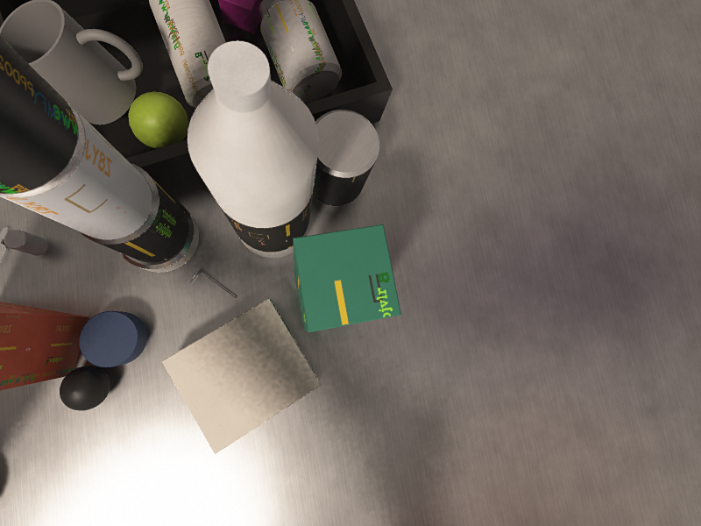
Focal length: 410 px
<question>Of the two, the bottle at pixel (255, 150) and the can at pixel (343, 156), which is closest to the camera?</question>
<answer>bottle</answer>
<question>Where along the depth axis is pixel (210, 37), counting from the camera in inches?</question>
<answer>18</answer>
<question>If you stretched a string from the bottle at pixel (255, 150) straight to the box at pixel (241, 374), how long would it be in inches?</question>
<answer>11</answer>
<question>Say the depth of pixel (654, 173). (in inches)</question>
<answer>23</answer>
